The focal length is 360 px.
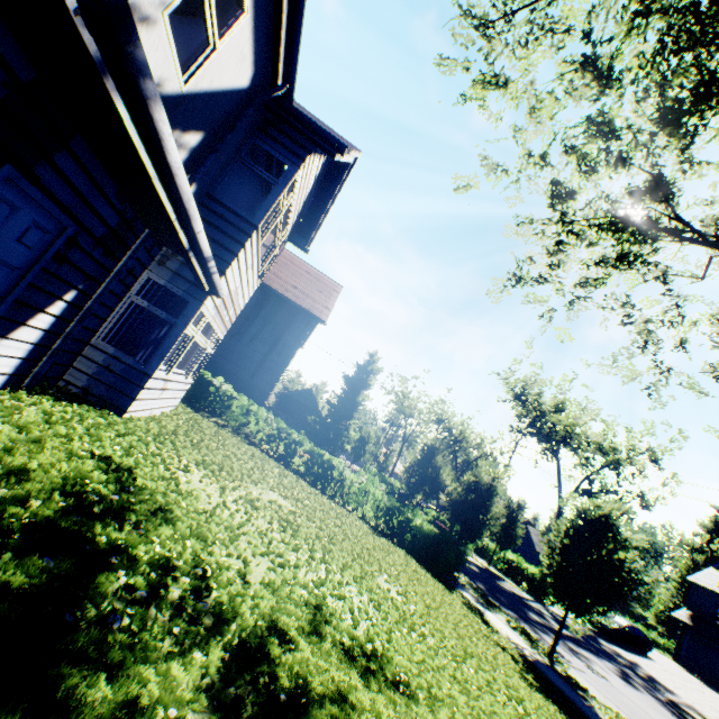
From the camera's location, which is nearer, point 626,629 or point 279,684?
point 279,684

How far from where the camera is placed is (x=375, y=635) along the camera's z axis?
191 inches

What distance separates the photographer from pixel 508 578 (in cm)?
3181

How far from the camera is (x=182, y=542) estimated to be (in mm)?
3951

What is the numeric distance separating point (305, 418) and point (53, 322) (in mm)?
43407

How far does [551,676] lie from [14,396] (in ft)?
50.9

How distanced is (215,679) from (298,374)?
72769mm

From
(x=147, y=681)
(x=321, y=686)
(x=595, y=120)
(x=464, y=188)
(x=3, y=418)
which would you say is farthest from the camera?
(x=464, y=188)

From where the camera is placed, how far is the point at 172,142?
8.42 feet

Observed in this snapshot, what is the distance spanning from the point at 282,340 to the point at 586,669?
20512 millimetres

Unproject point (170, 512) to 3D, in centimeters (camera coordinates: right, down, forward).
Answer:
(-223, 181, 424)

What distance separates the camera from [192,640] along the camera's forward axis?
2.68 metres

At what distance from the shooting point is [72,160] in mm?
3764

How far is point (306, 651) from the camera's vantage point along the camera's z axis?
3.38 meters

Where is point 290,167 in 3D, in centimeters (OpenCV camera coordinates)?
(-145, -401, 754)

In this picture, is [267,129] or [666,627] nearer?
[267,129]

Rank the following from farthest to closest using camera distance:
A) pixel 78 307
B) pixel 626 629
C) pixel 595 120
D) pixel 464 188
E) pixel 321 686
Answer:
pixel 626 629
pixel 464 188
pixel 595 120
pixel 78 307
pixel 321 686

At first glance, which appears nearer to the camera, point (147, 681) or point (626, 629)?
point (147, 681)

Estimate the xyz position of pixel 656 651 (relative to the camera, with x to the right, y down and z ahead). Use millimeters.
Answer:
(26269, 25773, 31781)

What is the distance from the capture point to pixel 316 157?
8352 millimetres

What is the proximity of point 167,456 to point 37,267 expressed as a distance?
134 inches

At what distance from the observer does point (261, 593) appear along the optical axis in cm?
392

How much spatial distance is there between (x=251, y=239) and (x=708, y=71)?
9716mm
